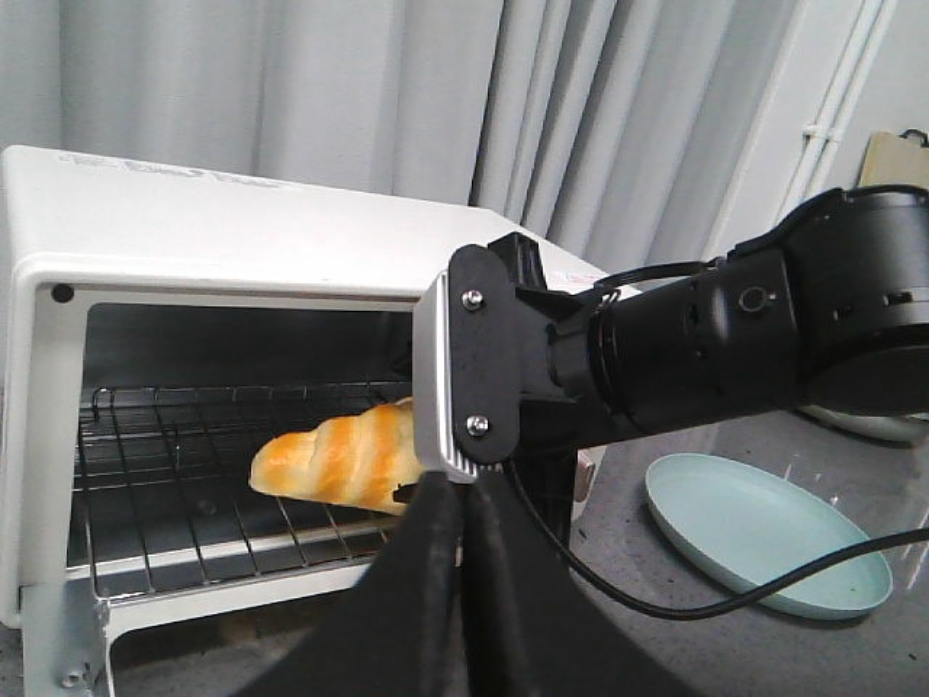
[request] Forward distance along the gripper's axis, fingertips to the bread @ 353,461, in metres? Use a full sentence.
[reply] The forward offset of the bread @ 353,461 from the gripper's fingertips along the gripper's axis is 0.230 metres.
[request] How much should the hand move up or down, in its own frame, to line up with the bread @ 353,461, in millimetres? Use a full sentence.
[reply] The up/down move of the end effector in its own frame that lines it up with the bread @ 353,461 is 129 millimetres down.
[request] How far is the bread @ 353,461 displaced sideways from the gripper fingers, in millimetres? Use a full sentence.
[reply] The arm's lateral step to align the jaws with the bread @ 353,461 is 55 millimetres left.
